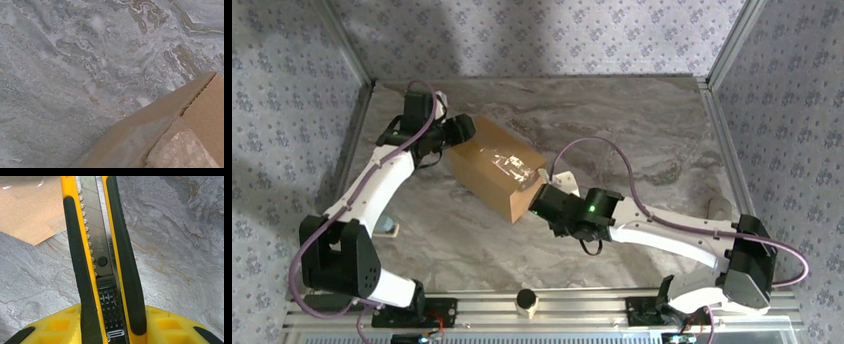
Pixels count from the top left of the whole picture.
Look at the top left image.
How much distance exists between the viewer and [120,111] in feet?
0.952

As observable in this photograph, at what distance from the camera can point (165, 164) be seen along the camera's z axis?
0.111 meters

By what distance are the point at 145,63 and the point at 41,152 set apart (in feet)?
0.496

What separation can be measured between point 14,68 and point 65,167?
4.24 inches

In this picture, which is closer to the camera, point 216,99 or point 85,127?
point 216,99

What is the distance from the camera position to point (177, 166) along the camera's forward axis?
112 millimetres

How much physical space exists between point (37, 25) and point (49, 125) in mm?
105

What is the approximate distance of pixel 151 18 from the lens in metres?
0.339

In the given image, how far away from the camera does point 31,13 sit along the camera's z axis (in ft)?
0.962

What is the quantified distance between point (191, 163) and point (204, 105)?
31 mm

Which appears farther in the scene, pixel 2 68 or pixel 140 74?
pixel 140 74

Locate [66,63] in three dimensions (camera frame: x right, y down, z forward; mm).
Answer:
(-47, -21, 288)

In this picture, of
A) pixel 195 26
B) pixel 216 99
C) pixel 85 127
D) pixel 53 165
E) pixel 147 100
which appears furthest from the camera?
pixel 195 26

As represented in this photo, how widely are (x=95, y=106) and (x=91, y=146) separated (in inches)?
1.65

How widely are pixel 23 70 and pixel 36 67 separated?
1.2cm

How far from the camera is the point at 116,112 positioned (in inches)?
11.35

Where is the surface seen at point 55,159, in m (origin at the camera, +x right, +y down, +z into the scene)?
(-0.054, 0.072, 0.256)

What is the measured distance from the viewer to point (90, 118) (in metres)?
0.278

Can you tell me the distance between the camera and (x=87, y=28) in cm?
30.8

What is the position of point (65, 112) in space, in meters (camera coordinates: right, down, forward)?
(-0.046, 0.029, 0.273)

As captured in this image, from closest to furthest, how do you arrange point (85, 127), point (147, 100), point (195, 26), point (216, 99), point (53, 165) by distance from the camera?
point (216, 99) → point (53, 165) → point (85, 127) → point (147, 100) → point (195, 26)

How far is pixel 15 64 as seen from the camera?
273 millimetres

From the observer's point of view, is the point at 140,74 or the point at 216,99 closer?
the point at 216,99
